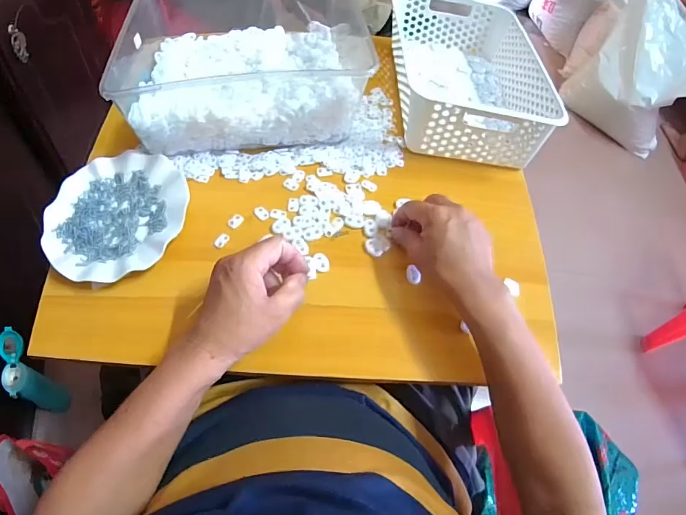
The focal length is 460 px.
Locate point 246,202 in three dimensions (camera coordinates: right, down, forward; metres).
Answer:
(-0.112, -0.065, 0.525)

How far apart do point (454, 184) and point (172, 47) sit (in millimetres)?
452

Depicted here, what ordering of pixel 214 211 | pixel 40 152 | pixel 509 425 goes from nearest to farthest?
pixel 509 425 → pixel 214 211 → pixel 40 152

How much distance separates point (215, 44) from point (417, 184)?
0.363 metres

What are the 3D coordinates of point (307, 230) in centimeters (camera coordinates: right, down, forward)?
(-3.9, -3.0, 50.7)

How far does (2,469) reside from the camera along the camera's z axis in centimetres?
56.9

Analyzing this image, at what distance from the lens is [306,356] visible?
1.458ft

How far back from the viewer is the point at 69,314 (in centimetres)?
43.4

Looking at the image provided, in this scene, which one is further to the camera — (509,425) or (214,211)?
(214,211)

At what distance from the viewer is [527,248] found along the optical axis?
0.538m

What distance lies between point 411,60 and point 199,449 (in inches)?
25.12

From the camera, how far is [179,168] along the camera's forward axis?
1.741 feet

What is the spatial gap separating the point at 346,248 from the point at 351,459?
245 mm

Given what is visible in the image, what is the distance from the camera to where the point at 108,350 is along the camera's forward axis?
0.419m

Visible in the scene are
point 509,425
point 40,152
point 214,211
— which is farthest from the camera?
point 40,152

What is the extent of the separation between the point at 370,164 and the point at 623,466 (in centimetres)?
64.9

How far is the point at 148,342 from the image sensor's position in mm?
426

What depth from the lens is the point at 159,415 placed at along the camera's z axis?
1.087 feet

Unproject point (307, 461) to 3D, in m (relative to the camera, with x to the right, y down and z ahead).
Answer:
(-0.024, 0.149, 0.310)

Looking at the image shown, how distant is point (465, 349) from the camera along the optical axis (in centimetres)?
46.2

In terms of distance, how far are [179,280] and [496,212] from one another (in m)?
0.386
